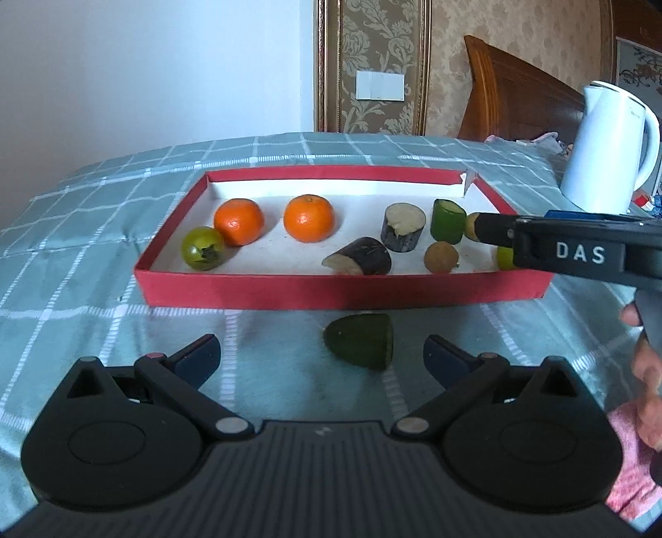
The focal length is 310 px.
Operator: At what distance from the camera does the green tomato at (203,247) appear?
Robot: Roughly 21.7 centimeters.
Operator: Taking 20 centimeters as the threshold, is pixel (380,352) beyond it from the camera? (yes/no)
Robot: no
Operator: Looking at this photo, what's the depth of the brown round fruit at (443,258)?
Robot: 22.5 centimeters.
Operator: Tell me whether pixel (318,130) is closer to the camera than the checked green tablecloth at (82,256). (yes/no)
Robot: no
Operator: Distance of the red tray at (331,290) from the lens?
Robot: The depth is 18.9 centimeters.
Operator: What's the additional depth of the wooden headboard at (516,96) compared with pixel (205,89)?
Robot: Depth difference is 27.6 centimeters.
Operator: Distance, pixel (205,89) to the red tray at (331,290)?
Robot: Around 79.7 centimeters.
